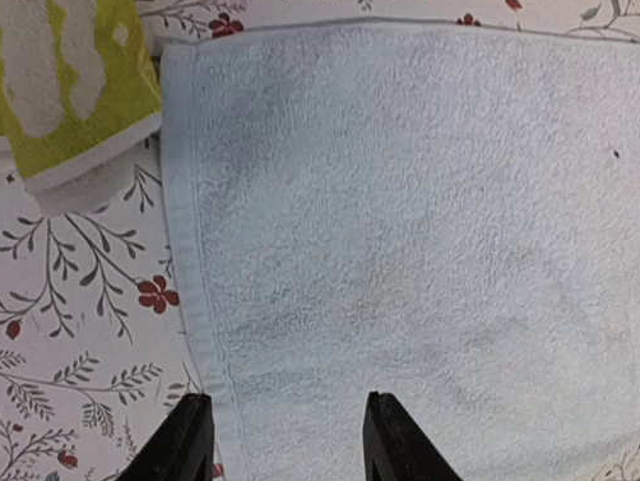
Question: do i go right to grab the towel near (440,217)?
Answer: yep

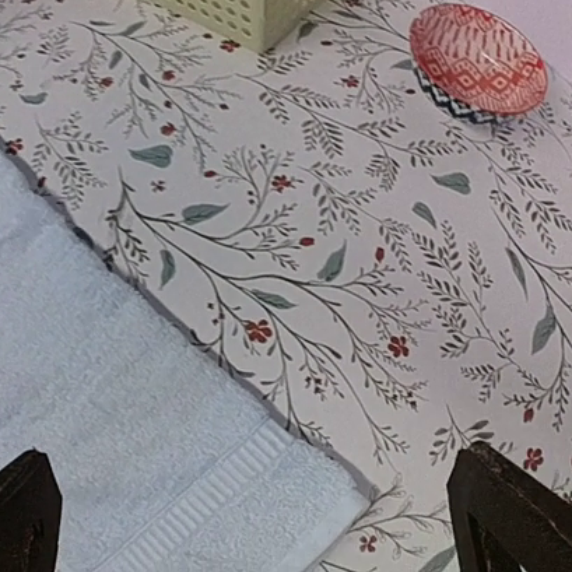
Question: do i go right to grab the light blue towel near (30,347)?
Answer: nope

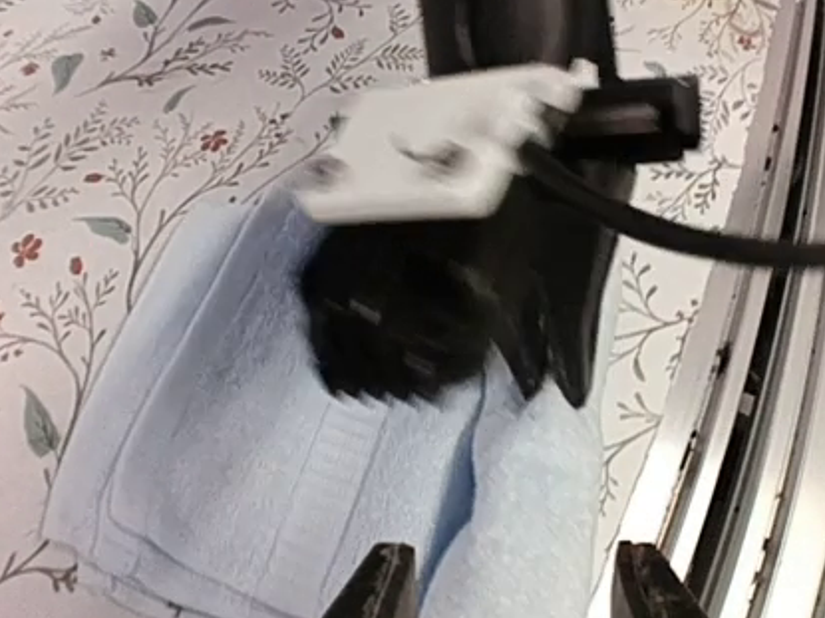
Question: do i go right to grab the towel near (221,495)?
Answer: nope

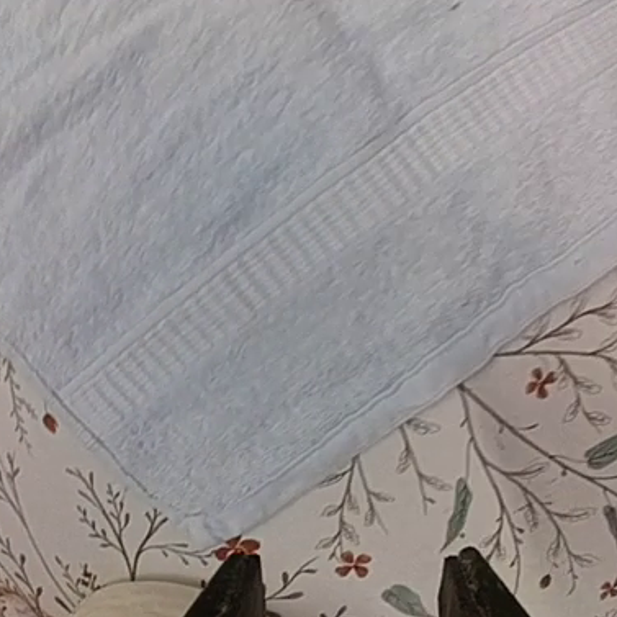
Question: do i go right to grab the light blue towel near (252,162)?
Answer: nope

